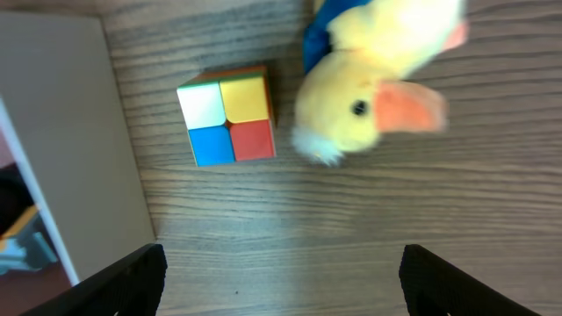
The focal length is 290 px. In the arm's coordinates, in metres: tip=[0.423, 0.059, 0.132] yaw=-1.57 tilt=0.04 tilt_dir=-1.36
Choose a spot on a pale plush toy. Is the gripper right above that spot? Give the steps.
Pale plush toy: at (387, 35)
Where the gripper would land: (274, 156)
Offset right in the image ≈ 0.051 m
Offset up in the image ≈ 0.069 m
Image right, in the arm's axes = (cos(yaw), sin(yaw)) = (cos(-1.57), sin(-1.57)) = (0.001, -1.000)
Image up, in the arm's axes = (-sin(yaw), cos(yaw)) = (1.000, 0.001)
Move = offset right × image right + offset up × image up = 0.051 × (0.001, -1.000) + 0.069 × (1.000, 0.001) = (0.069, -0.051) m
Target = tip + move = (0.423, 0.059) + (0.069, -0.051) = (0.492, 0.008) m
Length of the move = √(0.069² + (-0.051)²) = 0.086 m
Lined up (within 0.02 m)? 0.086 ≥ 0.02, so no
